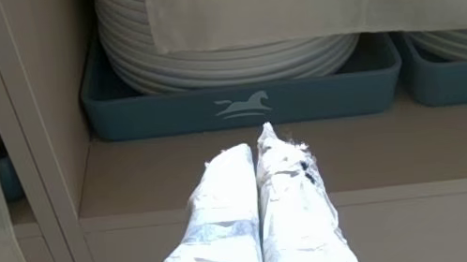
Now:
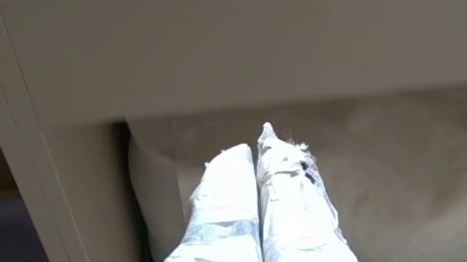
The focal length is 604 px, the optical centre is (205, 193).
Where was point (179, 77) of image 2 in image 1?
out of view
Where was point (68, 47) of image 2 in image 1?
out of view
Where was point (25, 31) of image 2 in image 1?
out of view
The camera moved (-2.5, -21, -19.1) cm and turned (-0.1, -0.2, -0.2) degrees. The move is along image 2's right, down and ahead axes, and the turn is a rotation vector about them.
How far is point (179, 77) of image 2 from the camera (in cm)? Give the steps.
Same point in image 1: out of view, so can't triangulate
Depth by eye ≈ 34.1 cm
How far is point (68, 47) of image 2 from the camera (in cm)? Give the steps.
Same point in image 1: out of view, so can't triangulate
Depth by eye ≈ 32.5 cm
